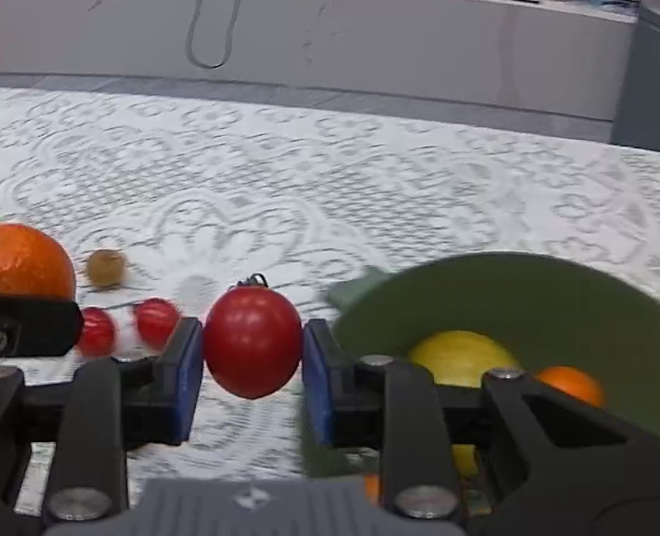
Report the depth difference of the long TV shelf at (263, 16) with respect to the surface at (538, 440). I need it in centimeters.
145.4
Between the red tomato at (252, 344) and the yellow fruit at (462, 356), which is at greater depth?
yellow fruit
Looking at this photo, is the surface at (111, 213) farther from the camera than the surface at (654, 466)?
Yes
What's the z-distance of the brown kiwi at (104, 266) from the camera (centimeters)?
36.9
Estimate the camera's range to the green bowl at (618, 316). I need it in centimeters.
27.8
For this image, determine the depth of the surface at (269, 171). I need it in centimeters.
50.5
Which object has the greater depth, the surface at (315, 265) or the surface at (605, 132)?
surface at (605, 132)
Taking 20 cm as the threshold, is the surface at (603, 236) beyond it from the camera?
Yes
